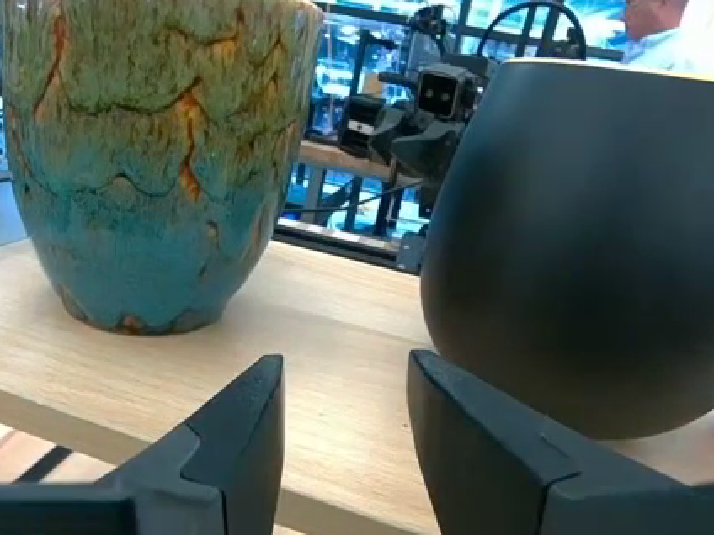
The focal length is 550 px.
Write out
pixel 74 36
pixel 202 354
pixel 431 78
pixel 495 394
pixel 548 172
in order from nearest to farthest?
1. pixel 495 394
2. pixel 74 36
3. pixel 548 172
4. pixel 202 354
5. pixel 431 78

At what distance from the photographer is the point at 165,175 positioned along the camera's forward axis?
0.150 metres

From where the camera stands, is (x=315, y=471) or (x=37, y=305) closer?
(x=315, y=471)

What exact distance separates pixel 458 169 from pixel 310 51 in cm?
6.1

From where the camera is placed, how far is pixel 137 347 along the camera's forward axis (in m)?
0.177

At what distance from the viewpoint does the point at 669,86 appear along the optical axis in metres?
0.143

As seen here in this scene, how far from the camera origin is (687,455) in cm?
19.9

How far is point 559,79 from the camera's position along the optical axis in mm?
156

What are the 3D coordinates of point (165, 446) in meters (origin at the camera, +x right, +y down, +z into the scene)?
(-0.023, 0.022, 0.064)

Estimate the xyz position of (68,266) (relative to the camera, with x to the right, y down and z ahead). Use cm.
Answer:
(-9.3, 0.0, 16.5)

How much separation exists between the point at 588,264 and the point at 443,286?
4.5cm

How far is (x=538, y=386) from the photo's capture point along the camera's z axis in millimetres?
172

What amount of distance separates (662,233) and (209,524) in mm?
139

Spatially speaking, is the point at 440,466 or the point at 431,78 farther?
the point at 431,78

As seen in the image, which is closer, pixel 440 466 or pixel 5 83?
pixel 440 466

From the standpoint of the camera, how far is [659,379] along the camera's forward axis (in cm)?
16.2

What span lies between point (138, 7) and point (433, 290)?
0.122 m

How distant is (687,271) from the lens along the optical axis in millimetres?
150

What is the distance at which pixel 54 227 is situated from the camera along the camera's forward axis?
0.158 metres

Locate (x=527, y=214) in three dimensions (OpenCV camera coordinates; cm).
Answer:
(4.7, -1.5, 15.9)

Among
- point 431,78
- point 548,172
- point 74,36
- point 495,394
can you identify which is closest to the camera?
point 495,394

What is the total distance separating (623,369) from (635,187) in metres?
0.051

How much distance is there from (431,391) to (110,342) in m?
0.127
